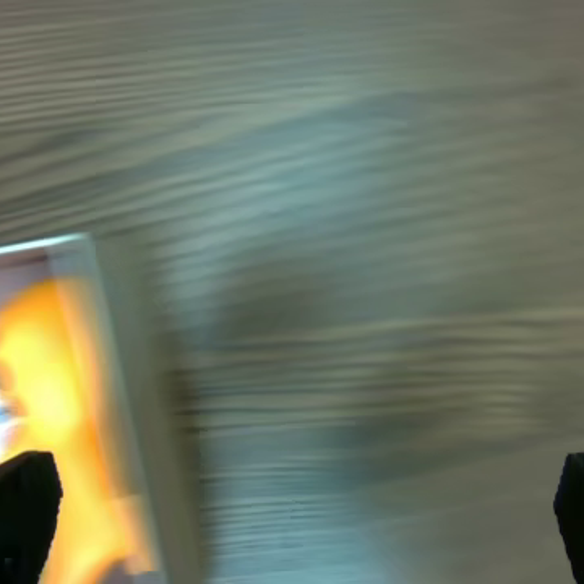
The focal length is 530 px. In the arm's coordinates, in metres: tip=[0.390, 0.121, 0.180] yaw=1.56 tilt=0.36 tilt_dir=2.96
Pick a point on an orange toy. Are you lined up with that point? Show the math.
Orange toy: at (38, 356)
Spot straight below the gripper: (276, 330)
Offset right in the image ≈ -0.097 m
Offset up in the image ≈ -0.002 m
Image right, in the arm's axes = (cos(yaw), sin(yaw)) = (cos(1.56), sin(1.56)) = (0.011, 1.000)
Image up, in the arm's axes = (-sin(yaw), cos(yaw)) = (-1.000, 0.011)
Move = offset right × image right + offset up × image up = -0.097 × (0.011, 1.000) + (-0.002) × (-1.000, 0.011) = (0.001, -0.097) m
New position = tip + move = (0.390, 0.121) + (0.001, -0.097) = (0.391, 0.024) m
Length of the move = √(0.001² + (-0.097)²) = 0.097 m
Lined up (within 0.02 m)? 0.097 ≥ 0.02, so no
